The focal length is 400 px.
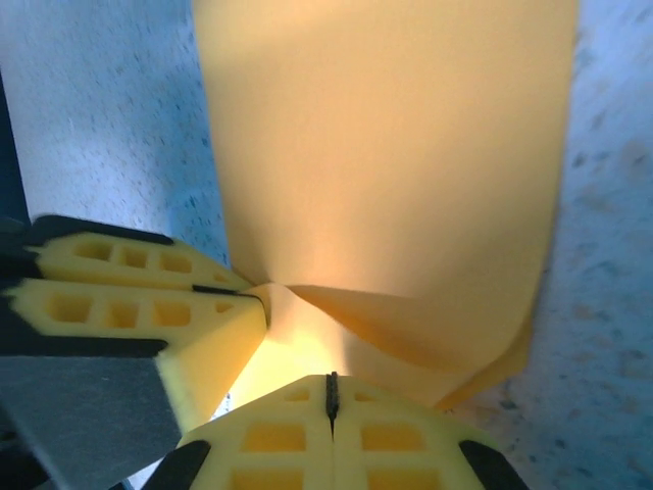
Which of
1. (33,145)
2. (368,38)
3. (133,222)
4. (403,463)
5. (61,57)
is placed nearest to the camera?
(403,463)

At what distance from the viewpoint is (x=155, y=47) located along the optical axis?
159 millimetres

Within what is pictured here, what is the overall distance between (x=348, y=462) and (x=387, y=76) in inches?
2.77

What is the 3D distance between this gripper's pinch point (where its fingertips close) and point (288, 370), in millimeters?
36

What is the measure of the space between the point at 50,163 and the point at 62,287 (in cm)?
34.3

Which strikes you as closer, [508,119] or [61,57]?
[508,119]

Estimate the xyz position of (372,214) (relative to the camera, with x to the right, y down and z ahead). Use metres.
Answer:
(0.010, -0.008, 0.090)

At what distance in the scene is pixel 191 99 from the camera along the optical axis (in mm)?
144

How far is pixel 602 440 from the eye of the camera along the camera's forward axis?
63 mm

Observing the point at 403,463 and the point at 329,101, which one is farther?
the point at 329,101

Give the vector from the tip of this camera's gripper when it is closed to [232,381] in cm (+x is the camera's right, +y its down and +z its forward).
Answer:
(-3.0, 0.4, 2.4)

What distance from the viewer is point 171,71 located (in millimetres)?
151

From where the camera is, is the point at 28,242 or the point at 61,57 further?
the point at 61,57

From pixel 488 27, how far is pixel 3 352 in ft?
0.352

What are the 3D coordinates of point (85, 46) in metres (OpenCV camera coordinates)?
(-0.139, -0.116, 0.227)

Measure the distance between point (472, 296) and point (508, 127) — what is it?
0.031m

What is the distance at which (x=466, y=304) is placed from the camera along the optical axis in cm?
7.6

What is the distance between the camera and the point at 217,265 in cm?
13.1

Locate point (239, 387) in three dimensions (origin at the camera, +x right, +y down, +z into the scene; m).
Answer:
(-0.035, 0.054, 0.155)

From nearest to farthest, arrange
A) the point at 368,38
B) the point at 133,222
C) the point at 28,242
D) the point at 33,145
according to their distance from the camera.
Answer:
the point at 368,38, the point at 28,242, the point at 133,222, the point at 33,145

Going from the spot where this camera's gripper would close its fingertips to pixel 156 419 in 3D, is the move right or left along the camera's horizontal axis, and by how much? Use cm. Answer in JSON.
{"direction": "left", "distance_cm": 4.5}

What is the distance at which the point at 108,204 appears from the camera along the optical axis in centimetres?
24.6

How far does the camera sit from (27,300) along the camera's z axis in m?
0.091

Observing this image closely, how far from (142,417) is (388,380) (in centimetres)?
6.1

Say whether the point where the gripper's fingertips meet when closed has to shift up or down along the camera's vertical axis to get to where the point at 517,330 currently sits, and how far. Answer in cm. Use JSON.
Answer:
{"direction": "up", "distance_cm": 2.0}

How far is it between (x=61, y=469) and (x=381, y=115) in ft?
0.372

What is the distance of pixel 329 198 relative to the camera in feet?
0.326
